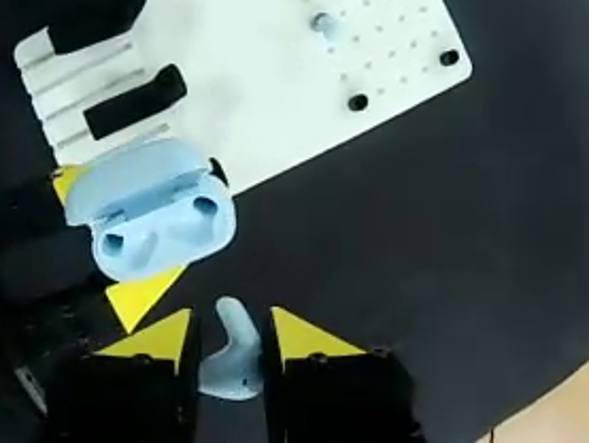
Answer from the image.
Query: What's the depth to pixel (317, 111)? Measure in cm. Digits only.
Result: 29.4
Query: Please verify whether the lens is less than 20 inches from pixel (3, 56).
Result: yes
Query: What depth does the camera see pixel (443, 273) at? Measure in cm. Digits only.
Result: 34.4
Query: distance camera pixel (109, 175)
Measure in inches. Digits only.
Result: 5.0
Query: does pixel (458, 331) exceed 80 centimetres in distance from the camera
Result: no
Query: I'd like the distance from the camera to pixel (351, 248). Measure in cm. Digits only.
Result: 32.4
